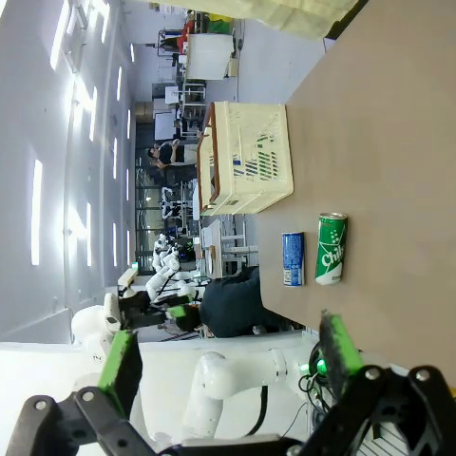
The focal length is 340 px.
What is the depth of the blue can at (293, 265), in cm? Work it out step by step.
Physical span ≈ 13.1 cm
Edge pixels: (293, 233), (293, 286)
Span in pixels = 286 − 233 = 53 px
Distance from the camera = focal length × physical span ÷ span in pixels = 340 × 13.1 ÷ 53 = 84.0 cm
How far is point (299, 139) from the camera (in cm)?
81.8
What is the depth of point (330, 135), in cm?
66.3
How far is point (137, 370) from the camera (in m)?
0.122
